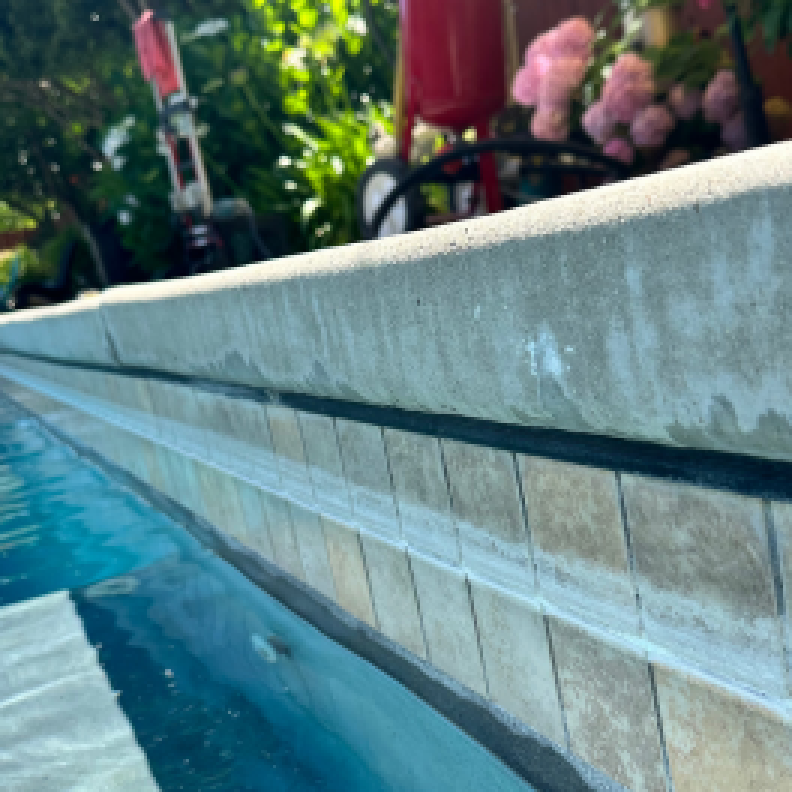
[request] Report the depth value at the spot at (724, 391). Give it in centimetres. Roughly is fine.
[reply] Approximately 178 centimetres.
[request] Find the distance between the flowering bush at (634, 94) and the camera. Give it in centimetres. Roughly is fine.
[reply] The flowering bush at (634, 94) sits about 372 centimetres away.
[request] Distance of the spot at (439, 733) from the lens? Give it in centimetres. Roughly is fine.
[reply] It's roughly 246 centimetres from the lens.
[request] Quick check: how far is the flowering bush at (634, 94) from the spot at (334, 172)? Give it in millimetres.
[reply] 1829 millimetres or so.
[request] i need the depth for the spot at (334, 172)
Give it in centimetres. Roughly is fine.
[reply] 535 centimetres or so.
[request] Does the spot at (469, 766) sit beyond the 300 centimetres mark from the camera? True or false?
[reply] false
